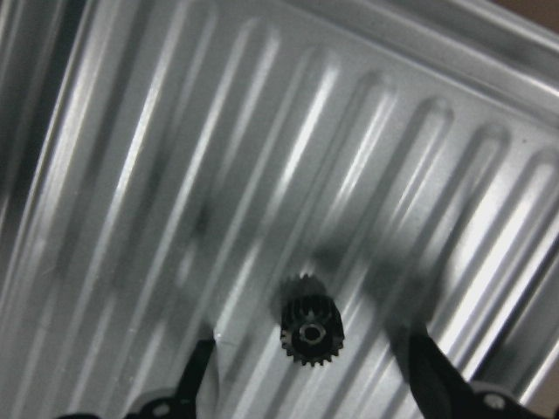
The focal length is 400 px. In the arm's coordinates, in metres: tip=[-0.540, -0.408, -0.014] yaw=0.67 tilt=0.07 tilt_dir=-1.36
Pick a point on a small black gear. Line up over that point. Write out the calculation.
Small black gear: at (313, 336)
Spot straight below the gripper: (312, 358)
Gap right in the picture ~ -0.001 m
Gap up in the picture ~ 0.020 m
Picture right, in the arm's axes = (cos(yaw), sin(yaw)) = (cos(0.67), sin(0.67)) = (0.784, 0.621)
Picture up, in the arm's axes = (-sin(yaw), cos(yaw)) = (-0.621, 0.784)
Move = gap right * picture right + gap up * picture up = -0.001 * (0.784, 0.621) + 0.020 * (-0.621, 0.784) = (-0.013, 0.015) m
Goal = tip + move = (-0.540, -0.408) + (-0.013, 0.015) = (-0.553, -0.393) m
Length of the move = sqrt((-0.013)**2 + 0.015**2) = 0.01985 m
Already lined up (within 0.02 m)? 0.01985 < 0.02, so yes
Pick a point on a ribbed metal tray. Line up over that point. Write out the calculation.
Ribbed metal tray: at (224, 147)
Spot straight below the gripper: (312, 358)
Gap right in the picture ~ -0.029 m
Gap up in the picture ~ 0.083 m
Picture right, in the arm's axes = (cos(yaw), sin(yaw)) = (cos(0.67), sin(0.67)) = (0.784, 0.621)
Picture up, in the arm's axes = (-sin(yaw), cos(yaw)) = (-0.621, 0.784)
Move = gap right * picture right + gap up * picture up = -0.029 * (0.784, 0.621) + 0.083 * (-0.621, 0.784) = (-0.074, 0.047) m
Goal = tip + move = (-0.540, -0.408) + (-0.074, 0.047) = (-0.614, -0.361) m
Length of the move = sqrt((-0.074)**2 + 0.047**2) = 0.088 m
Already lined up (within 0.02 m)? 0.088 >= 0.02, so no
